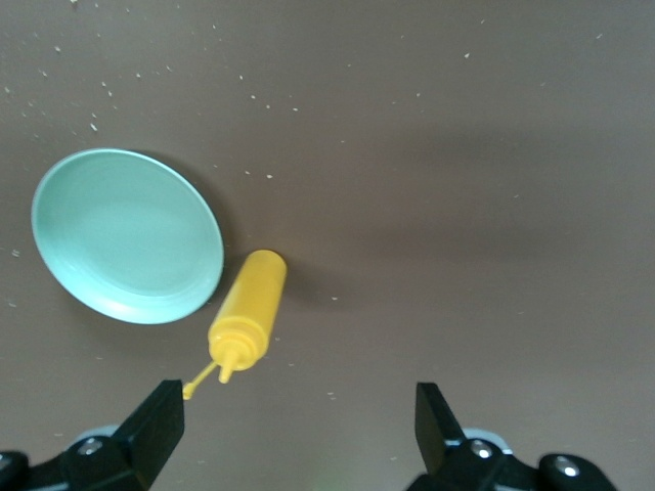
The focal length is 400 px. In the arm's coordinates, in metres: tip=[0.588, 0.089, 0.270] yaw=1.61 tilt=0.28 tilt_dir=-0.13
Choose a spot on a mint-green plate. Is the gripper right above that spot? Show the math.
Mint-green plate: at (128, 235)
Spot straight below the gripper: (328, 206)
Gap right in the image ≈ -0.220 m
Gap up in the image ≈ -0.031 m
Image right, in the arm's axes = (cos(yaw), sin(yaw)) = (cos(1.61), sin(1.61)) = (-0.039, 0.999)
Image up, in the arm's axes = (-sin(yaw), cos(yaw)) = (-0.999, -0.039)
Move = gap right × image right + gap up × image up = -0.220 × (-0.039, 0.999) + (-0.031) × (-0.999, -0.039) = (0.040, -0.219) m
Goal = tip + move = (0.588, 0.089) + (0.040, -0.219) = (0.628, -0.130) m
Distance to move = √(0.040² + (-0.219)²) = 0.223 m
Lined up (within 0.02 m)? 0.223 ≥ 0.02, so no
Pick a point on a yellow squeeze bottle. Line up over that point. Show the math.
Yellow squeeze bottle: at (242, 326)
Spot straight below the gripper: (328, 206)
Gap right in the image ≈ -0.064 m
Gap up in the image ≈ -0.058 m
Image right, in the arm's axes = (cos(yaw), sin(yaw)) = (cos(1.61), sin(1.61)) = (-0.039, 0.999)
Image up, in the arm's axes = (-sin(yaw), cos(yaw)) = (-0.999, -0.039)
Move = gap right × image right + gap up × image up = -0.064 × (-0.039, 0.999) + (-0.058) × (-0.999, -0.039) = (0.060, -0.062) m
Goal = tip + move = (0.588, 0.089) + (0.060, -0.062) = (0.648, 0.027) m
Distance to move = √(0.060² + (-0.062)²) = 0.086 m
Lined up before moving (within 0.02 m)? 0.086 ≥ 0.02, so no
